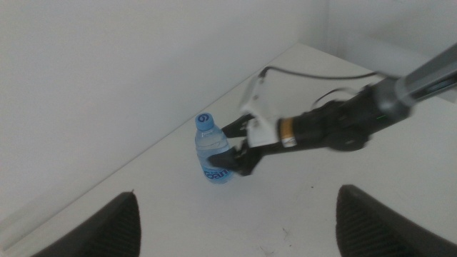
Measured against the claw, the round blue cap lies left.
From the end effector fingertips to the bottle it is 0.449 metres.
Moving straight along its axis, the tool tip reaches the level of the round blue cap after 0.420 metres.
